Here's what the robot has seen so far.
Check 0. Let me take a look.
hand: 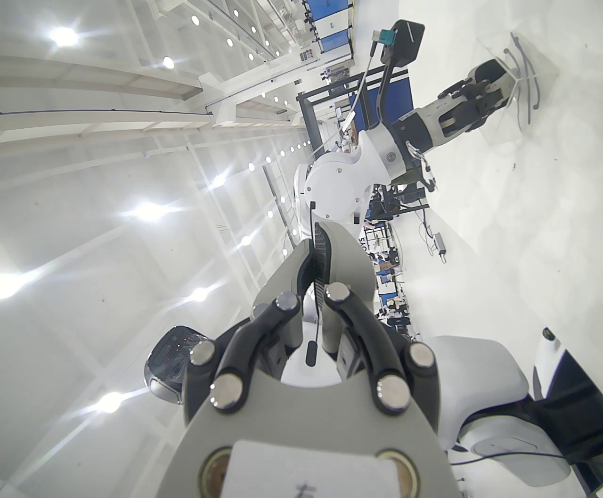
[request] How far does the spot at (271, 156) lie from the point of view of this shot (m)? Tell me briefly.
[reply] About 6.54 m from the camera.
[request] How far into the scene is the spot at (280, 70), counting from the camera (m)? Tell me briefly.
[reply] The depth is 4.61 m.
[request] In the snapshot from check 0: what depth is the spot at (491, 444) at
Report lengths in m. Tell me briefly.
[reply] It's 0.40 m away.
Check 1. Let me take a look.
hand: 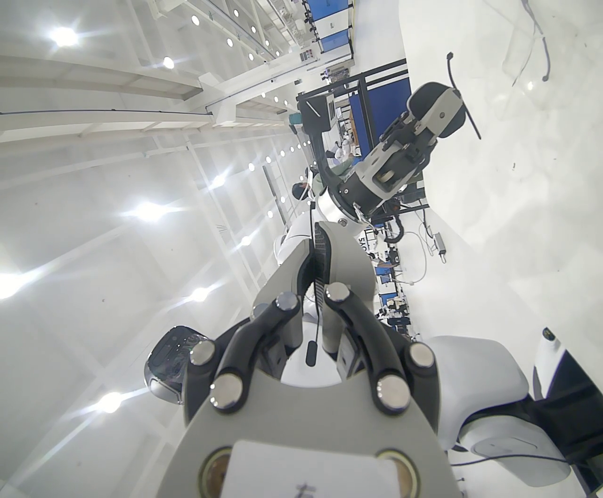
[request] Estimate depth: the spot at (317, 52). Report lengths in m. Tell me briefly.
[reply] Maybe 4.59 m.
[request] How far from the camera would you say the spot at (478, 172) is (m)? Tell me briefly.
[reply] The spot at (478, 172) sits about 0.40 m away.
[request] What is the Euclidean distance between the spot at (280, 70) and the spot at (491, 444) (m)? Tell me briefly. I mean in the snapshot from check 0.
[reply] Close to 5.82 m.
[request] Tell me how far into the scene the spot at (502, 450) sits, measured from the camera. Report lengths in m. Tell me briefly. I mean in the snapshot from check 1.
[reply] Around 0.40 m.
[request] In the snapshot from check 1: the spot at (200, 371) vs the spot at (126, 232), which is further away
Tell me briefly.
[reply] That's the spot at (126, 232).
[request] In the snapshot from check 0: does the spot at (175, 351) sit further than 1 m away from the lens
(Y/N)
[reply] N
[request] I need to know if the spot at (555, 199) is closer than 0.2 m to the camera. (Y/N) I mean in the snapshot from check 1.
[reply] N
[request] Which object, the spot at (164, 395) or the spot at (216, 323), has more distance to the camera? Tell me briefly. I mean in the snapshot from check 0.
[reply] The spot at (216, 323) is the more distant one.
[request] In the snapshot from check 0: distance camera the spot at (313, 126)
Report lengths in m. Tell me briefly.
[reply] Approximately 1.37 m.
